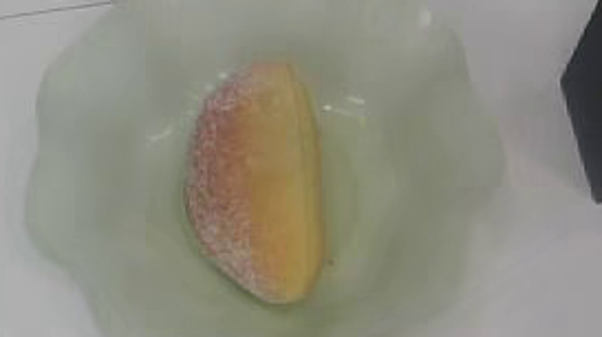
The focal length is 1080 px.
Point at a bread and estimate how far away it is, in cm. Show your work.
Pixel: (254, 150)
Endpoints: (246, 67), (259, 296)
Size in pixels = sqrt((259 - 246)^2 + (296 - 67)^2) = 229 px
Physical size ≈ 10.9 cm
Distance = focal length * physical size / size in pixels = 1080 * 10.9 / 229 = 51.4 cm
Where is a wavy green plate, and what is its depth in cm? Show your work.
Pixel: (411, 148)
Endpoints: (89, 298), (445, 27)
Size in pixels = sqrt((445 - 89)^2 + (298 - 27)^2) = 447 px
Physical size ≈ 21.2 cm
Distance = focal length * physical size / size in pixels = 1080 * 21.2 / 447 = 51.2 cm
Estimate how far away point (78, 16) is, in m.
0.589
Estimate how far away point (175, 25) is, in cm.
53.8
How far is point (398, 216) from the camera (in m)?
0.535
